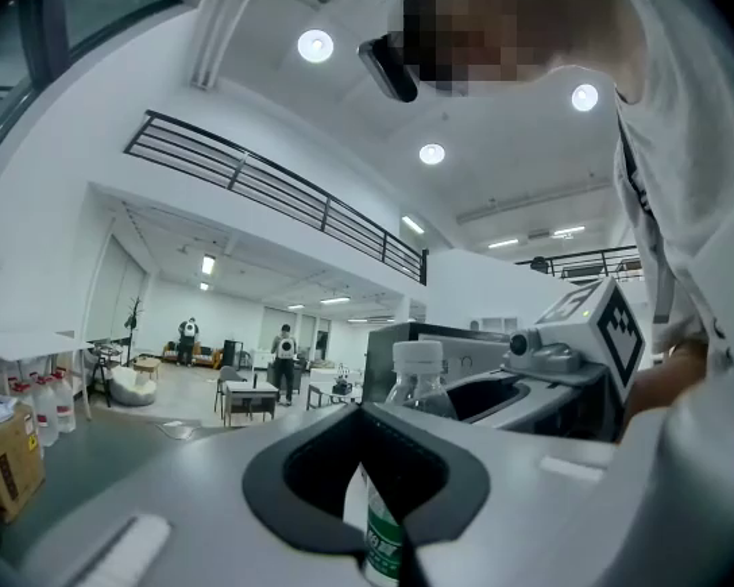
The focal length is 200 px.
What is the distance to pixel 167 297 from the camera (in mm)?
4672

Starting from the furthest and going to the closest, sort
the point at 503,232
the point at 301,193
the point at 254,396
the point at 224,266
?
1. the point at 503,232
2. the point at 224,266
3. the point at 301,193
4. the point at 254,396

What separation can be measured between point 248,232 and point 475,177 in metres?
5.962

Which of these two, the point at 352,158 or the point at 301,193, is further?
the point at 352,158

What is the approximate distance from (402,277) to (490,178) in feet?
13.409

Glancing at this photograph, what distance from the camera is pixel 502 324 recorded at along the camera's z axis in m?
3.643

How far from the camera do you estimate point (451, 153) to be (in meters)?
4.531

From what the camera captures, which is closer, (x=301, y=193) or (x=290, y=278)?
(x=301, y=193)

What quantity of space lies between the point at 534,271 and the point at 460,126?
3.634m

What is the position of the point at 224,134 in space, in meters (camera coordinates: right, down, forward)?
(-2.091, -2.438, 2.216)

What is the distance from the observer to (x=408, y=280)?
4.697m

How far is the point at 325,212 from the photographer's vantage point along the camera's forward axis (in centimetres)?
337.8

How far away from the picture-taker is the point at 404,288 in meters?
4.537

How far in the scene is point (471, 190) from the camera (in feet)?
18.343

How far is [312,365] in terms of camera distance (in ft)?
20.968

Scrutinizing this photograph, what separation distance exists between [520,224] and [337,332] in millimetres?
7895

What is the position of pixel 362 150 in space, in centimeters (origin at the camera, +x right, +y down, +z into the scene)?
(-7.8, -321.7, 407.1)

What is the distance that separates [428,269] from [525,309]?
2.560 meters

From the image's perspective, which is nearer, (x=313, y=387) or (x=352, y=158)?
(x=313, y=387)

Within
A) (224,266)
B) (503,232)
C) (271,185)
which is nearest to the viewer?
(271,185)

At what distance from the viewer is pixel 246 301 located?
626.6 cm

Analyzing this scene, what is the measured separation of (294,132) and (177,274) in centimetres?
512.8

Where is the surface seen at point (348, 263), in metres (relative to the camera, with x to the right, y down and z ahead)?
(-0.309, -0.510, 3.437)
